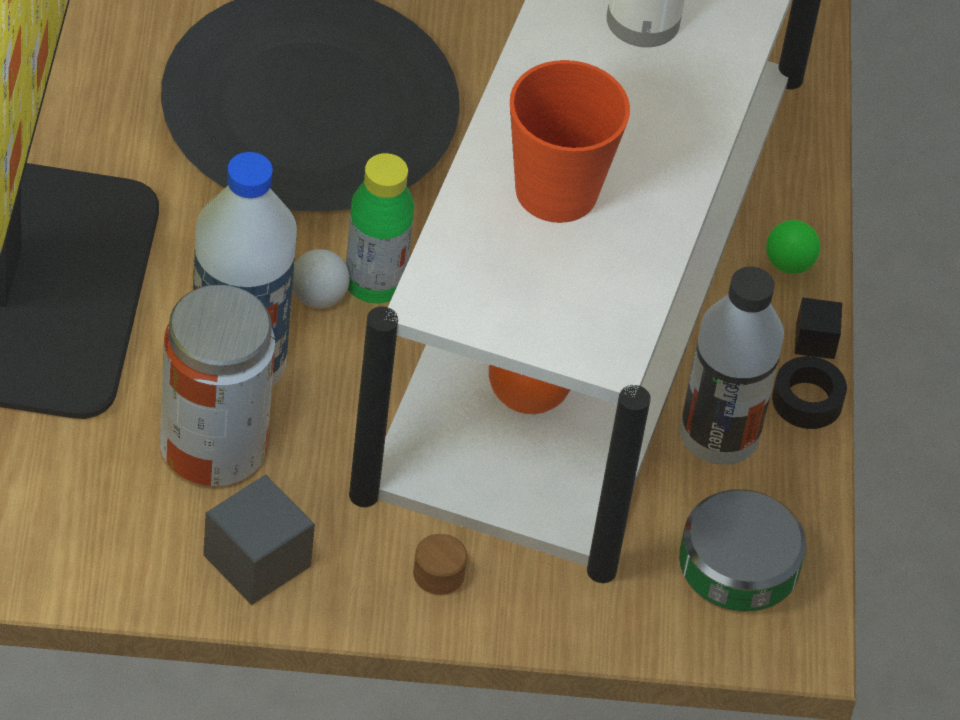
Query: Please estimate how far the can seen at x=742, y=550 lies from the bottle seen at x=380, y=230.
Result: 0.35m
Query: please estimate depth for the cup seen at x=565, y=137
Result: 2.76m
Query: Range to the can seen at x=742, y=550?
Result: 2.79m
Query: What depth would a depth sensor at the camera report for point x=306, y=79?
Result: 3.06m
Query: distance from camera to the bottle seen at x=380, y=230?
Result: 2.88m
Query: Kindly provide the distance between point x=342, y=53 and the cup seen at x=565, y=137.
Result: 0.37m
